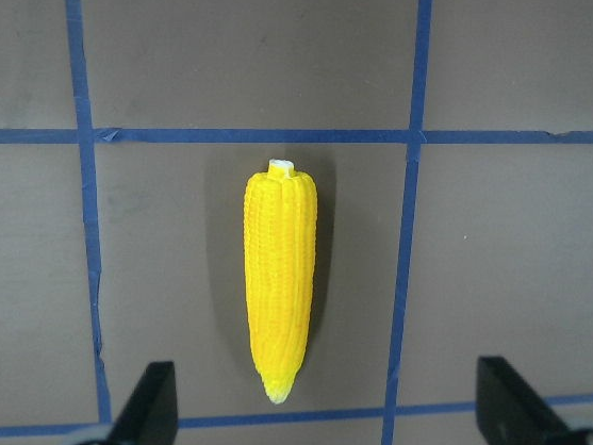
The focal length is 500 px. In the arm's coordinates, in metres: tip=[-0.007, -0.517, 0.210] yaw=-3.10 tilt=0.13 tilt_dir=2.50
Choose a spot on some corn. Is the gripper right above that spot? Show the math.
Corn: pixel (280, 198)
Where the gripper would land: (277, 228)
Gap right in the picture ≈ 0.002 m
Gap up in the picture ≈ 0.020 m
Picture right, in the arm's axes = (cos(yaw), sin(yaw)) = (cos(-3.10), sin(-3.10)) = (-0.999, -0.042)
Picture up, in the arm's axes = (-sin(yaw), cos(yaw)) = (0.042, -0.999)
Move = gap right × picture right + gap up × picture up = 0.002 × (-0.999, -0.042) + 0.020 × (0.042, -0.999) = (-0.001, -0.020) m
New position = tip + move = (-0.007, -0.517) + (-0.001, -0.020) = (-0.008, -0.537) m
Length of the move = √((-0.001)² + (-0.020)²) = 0.02002 m
Lined up (within 0.02 m)? 0.02002 ≥ 0.02, so no
